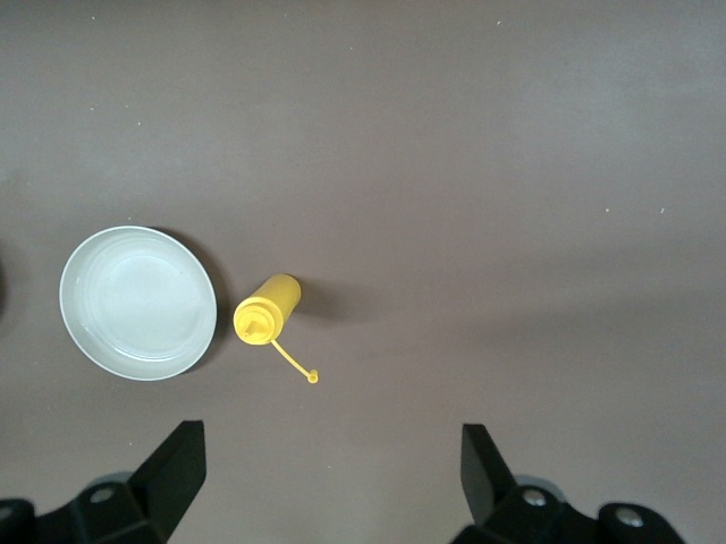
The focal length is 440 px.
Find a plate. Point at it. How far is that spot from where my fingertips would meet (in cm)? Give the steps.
Where the fingertips would meet: at (336, 433), depth ≈ 16.4 cm
Plate: at (137, 294), depth ≈ 55.5 cm
Ahead = object depth - fingertip depth = 55.5 - 16.4 = 39.1 cm
Right of the fingertips ≈ -27.9 cm
Down from the fingertips ≈ -3.4 cm
Distance = √(ahead² + right² + down²) = √(39.1² + (-27.9)² + (-3.4)²) = 48.2 cm
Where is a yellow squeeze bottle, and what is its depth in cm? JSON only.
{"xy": [261, 314], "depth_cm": 40.5}
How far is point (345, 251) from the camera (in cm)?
53.9
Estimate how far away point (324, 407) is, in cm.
58.2
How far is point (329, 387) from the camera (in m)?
0.58
